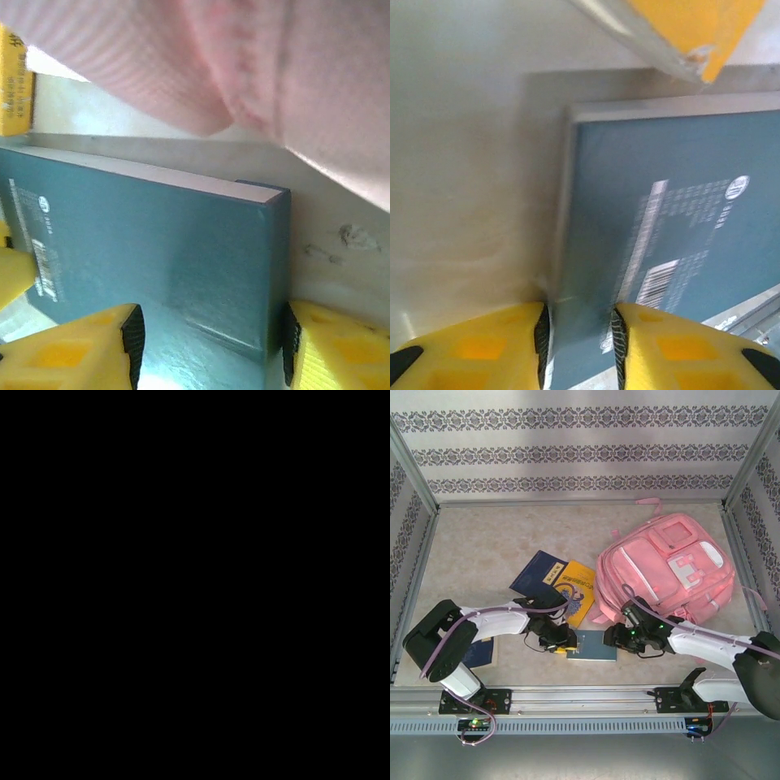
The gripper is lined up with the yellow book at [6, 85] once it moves 8.0 cm left and 5.8 cm up.
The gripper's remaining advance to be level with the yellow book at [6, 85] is 6.2 cm.
